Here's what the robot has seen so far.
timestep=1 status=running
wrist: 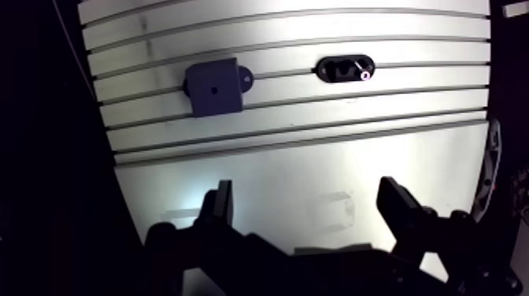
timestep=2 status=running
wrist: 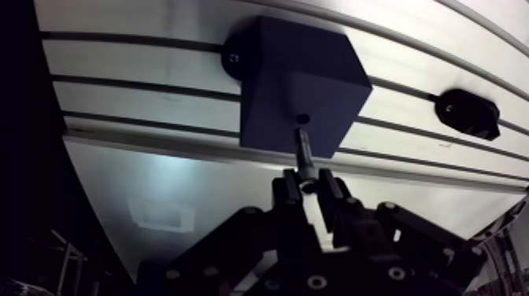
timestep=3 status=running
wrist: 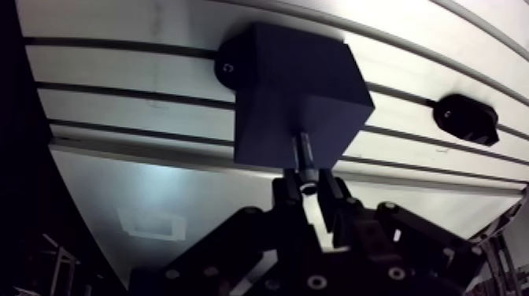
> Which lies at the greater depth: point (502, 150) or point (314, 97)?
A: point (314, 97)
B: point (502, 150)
B
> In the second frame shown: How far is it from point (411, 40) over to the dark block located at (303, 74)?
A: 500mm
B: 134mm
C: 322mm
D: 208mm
B
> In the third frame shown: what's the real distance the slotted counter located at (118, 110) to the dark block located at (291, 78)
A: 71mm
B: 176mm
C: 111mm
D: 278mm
B
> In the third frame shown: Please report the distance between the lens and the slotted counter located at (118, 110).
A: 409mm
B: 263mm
B
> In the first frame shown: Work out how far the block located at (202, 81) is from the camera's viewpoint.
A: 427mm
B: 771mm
A
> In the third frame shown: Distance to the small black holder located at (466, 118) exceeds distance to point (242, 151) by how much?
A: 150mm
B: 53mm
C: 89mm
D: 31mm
B
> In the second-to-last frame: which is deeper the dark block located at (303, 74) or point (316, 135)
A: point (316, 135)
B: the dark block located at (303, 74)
A
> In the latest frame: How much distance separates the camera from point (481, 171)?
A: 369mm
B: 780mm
A
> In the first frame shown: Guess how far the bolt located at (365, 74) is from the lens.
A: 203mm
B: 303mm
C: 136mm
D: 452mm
D
